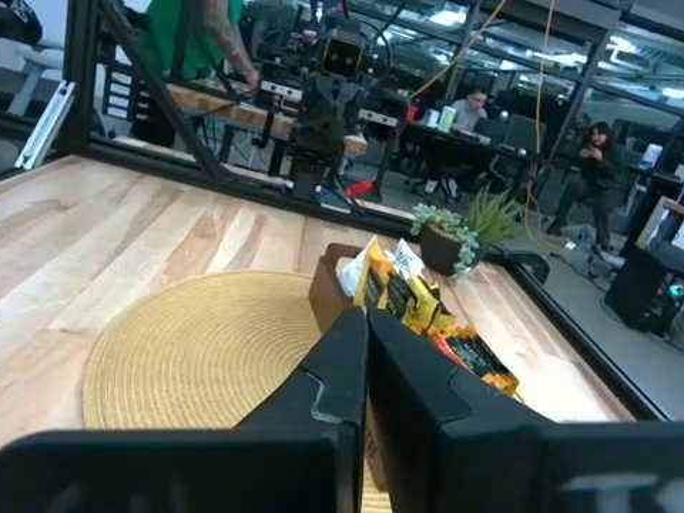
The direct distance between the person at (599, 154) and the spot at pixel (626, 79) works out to 35.4 in.
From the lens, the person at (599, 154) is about 141.1 in away.
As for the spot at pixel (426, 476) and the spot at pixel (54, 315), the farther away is the spot at pixel (54, 315).
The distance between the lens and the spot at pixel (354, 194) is 31.7 in.
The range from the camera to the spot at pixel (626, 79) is 154.8 in.
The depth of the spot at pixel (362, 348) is 3.3 in.
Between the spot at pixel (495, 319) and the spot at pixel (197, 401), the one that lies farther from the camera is the spot at pixel (495, 319).
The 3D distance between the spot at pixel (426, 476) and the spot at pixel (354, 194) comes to 29.6 in.
